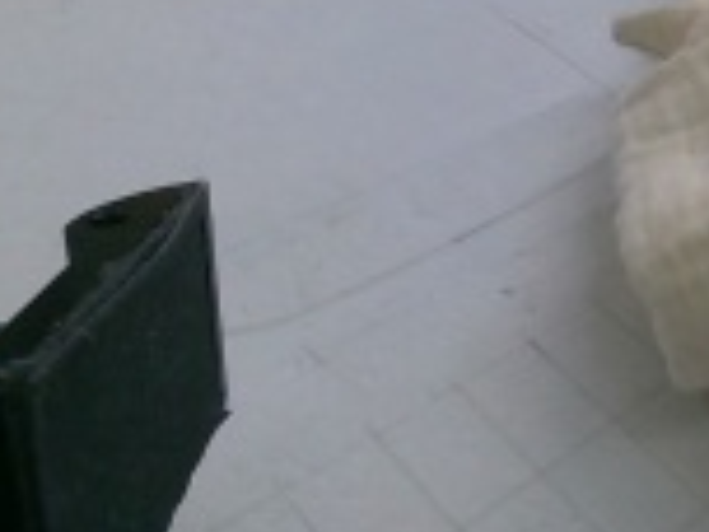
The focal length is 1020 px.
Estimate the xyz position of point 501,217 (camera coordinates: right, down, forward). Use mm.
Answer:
(35, -12, 235)

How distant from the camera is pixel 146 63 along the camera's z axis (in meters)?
0.274

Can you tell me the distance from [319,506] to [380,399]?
25 millimetres

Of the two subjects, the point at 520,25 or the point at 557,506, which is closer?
the point at 557,506

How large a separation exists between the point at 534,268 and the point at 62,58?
138mm

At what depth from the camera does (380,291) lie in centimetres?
21.7

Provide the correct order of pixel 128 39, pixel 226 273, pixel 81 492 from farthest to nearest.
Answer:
pixel 128 39 → pixel 226 273 → pixel 81 492

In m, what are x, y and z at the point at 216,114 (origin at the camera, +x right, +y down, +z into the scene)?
(-0.034, -0.038, 0.260)

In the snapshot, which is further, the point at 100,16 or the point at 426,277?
the point at 100,16

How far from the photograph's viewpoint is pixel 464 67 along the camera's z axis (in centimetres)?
28.1

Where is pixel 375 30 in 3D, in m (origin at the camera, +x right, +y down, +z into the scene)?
(0.007, -0.068, 0.292)

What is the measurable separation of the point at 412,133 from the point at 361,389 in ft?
0.274

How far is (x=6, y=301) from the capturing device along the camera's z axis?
0.212 metres

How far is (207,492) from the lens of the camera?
0.181m

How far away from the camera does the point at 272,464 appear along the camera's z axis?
185 mm

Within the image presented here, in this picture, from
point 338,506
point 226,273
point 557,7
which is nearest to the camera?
point 338,506

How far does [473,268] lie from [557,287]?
19 mm

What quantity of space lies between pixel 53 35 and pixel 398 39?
9.4 cm

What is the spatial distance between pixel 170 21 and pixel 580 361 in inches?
6.20

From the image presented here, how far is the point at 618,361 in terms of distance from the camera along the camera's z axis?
8.02 inches

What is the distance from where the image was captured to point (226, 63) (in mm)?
276

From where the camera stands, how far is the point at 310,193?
0.782 feet

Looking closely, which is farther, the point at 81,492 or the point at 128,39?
the point at 128,39
